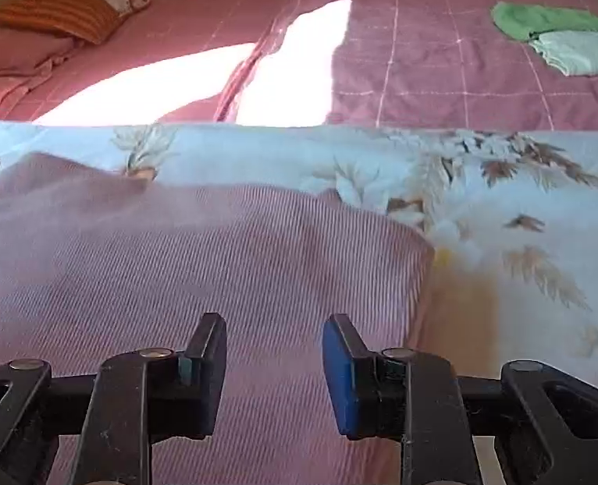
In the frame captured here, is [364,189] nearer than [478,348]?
No

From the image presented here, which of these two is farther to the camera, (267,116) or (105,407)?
(267,116)

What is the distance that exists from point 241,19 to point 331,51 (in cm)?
55.2

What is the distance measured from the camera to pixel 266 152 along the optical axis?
0.376m

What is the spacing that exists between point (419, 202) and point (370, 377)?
0.789 feet

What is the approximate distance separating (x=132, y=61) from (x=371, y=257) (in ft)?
4.277

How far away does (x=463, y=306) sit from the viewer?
265 mm

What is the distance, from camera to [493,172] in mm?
334

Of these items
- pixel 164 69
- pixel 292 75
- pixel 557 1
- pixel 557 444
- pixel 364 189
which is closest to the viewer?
pixel 557 444

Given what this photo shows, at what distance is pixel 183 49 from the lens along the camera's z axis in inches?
56.20

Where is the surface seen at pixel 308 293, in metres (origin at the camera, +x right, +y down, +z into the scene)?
(0.004, 0.021, 0.242)

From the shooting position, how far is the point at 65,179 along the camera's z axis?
31.0 cm

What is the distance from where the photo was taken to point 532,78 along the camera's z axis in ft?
3.299

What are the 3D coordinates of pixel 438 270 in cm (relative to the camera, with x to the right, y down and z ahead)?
(6.9, 1.4, 28.5)

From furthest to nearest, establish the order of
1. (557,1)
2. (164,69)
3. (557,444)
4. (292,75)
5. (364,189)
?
(557,1) > (164,69) > (292,75) > (364,189) > (557,444)

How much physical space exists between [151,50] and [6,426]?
1.513 meters

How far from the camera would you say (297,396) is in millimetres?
215

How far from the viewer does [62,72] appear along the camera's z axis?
1352 millimetres

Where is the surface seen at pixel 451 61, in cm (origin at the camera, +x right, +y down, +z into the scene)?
(30.8, -35.5, 109.9)

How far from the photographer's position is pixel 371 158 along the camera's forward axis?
360 millimetres

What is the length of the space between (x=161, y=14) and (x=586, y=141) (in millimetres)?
1607

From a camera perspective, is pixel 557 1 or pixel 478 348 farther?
pixel 557 1

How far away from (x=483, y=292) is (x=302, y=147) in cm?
16.2
